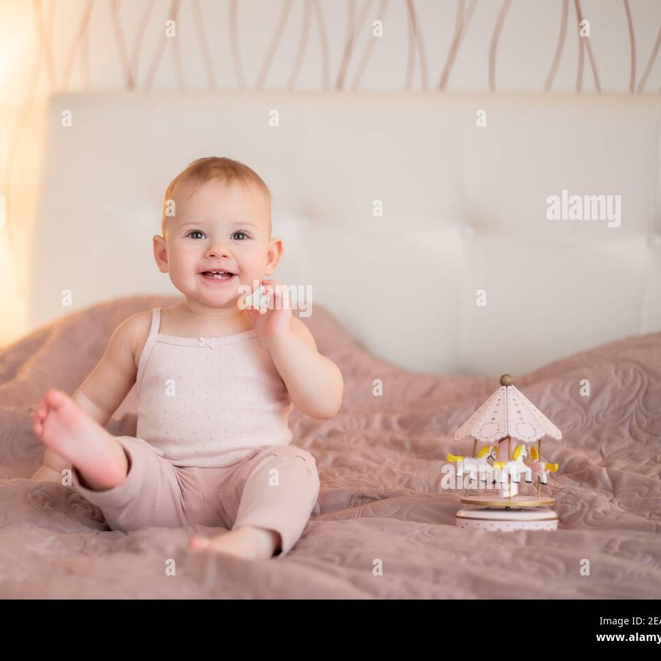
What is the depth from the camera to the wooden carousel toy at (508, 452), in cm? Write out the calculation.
Edges: (504, 374), (503, 531)
Physical size parallel to the image plane ≈ 21.1 cm
Size in pixels = √((504 − 503)² + (531 − 374)²) = 157 px
Focal length ≈ 960 px
Distance from the camera = focal length × physical size ÷ size in pixels = 960 × 21.1 ÷ 157 = 129.0 cm
